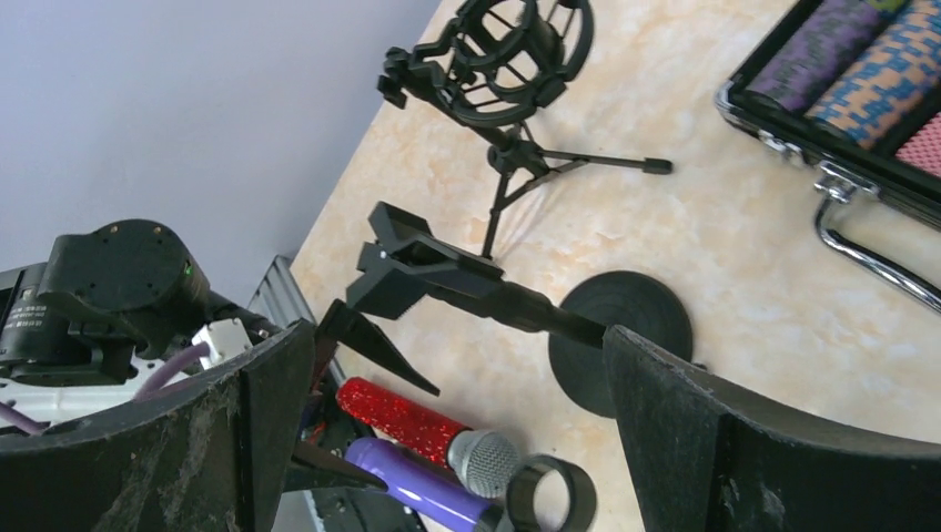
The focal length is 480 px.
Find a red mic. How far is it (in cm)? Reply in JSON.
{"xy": [423, 429], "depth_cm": 42.1}
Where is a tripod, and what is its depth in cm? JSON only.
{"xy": [416, 77], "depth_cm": 31.2}
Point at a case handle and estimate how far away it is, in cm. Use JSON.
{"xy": [838, 183], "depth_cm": 26.5}
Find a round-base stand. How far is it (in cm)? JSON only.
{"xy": [621, 298], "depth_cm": 35.3}
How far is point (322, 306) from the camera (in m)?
0.666
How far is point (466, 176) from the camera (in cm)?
53.6
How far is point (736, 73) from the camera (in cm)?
32.1
